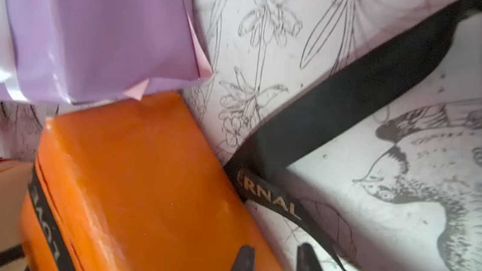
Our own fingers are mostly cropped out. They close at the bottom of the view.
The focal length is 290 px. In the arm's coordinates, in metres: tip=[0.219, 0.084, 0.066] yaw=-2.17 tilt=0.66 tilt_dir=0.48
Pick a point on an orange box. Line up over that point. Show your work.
Orange box: pixel (156, 223)
Where the gripper would land: (345, 187)
Error right in the picture ≈ -0.073 m
Error up in the picture ≈ -0.015 m
Picture right, in the arm's axes = (cos(yaw), sin(yaw)) = (cos(-2.17), sin(-2.17)) = (-0.564, -0.826)
Picture up, in the arm's axes = (-sin(yaw), cos(yaw)) = (0.826, -0.564)
Move = error right * picture right + error up * picture up = -0.073 * (-0.564, -0.826) + (-0.015) * (0.826, -0.564) = (0.029, 0.069) m
Goal = tip + move = (0.219, 0.084) + (0.029, 0.069) = (0.248, 0.153) m
Length of the move = sqrt(0.029^2 + 0.069^2) = 0.075 m
Lined up already (within 0.02 m)? 0.075 >= 0.02, so no
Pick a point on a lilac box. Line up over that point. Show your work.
Lilac box: pixel (98, 11)
Where the gripper would land: (345, 187)
Error right in the picture ≈ -0.100 m
Error up in the picture ≈ 0.079 m
Picture right, in the arm's axes = (cos(yaw), sin(yaw)) = (cos(-2.17), sin(-2.17)) = (-0.564, -0.826)
Picture up, in the arm's axes = (-sin(yaw), cos(yaw)) = (0.826, -0.564)
Move = error right * picture right + error up * picture up = -0.100 * (-0.564, -0.826) + 0.079 * (0.826, -0.564) = (0.122, 0.038) m
Goal = tip + move = (0.219, 0.084) + (0.122, 0.038) = (0.341, 0.122) m
Length of the move = sqrt(0.122^2 + 0.038^2) = 0.128 m
Lined up already (within 0.02 m)? 0.128 >= 0.02, so no
